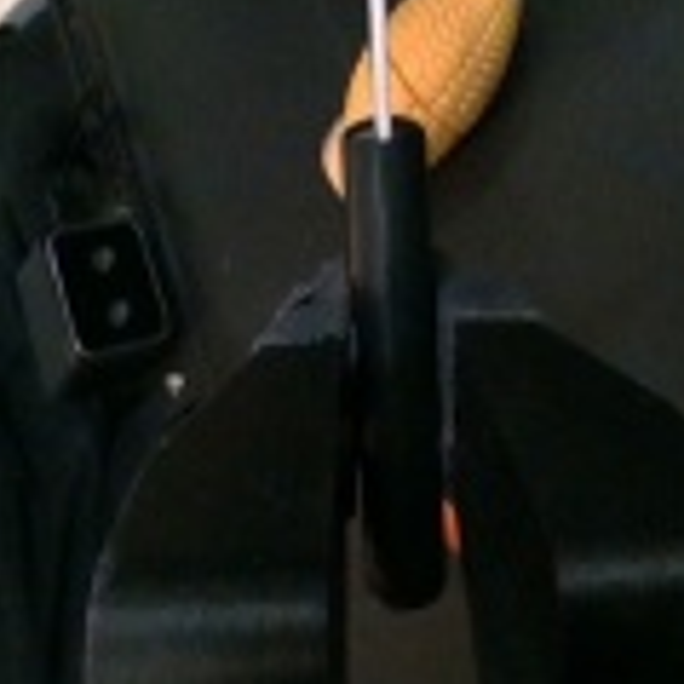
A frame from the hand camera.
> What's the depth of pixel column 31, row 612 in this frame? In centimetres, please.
About 57.6cm
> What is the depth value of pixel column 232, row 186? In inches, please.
About 13.9in
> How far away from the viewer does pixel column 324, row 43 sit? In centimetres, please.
About 33.1cm
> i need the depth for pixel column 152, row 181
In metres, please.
About 0.375m
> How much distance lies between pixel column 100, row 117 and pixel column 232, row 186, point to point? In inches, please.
About 3.0in
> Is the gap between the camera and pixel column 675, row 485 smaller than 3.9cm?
No
